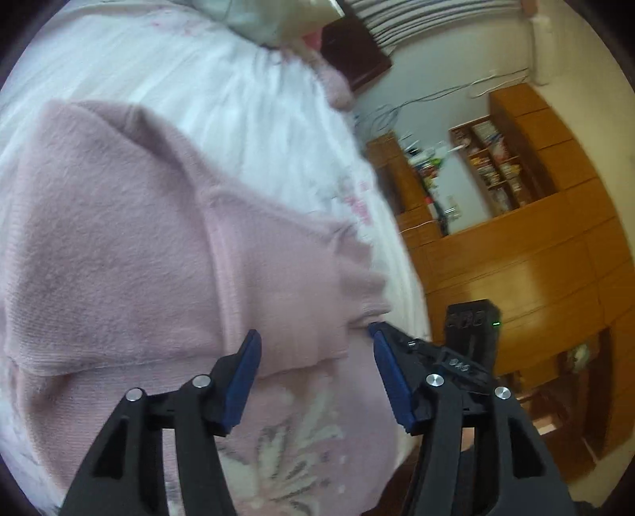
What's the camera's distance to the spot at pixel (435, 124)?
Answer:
79.9 in
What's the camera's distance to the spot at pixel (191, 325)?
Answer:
5.9 in
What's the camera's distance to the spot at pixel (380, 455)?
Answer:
11.6 in
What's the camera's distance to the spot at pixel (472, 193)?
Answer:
82.9 in
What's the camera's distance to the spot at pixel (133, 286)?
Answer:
4.7 in
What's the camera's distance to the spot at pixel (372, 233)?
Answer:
22.3 in
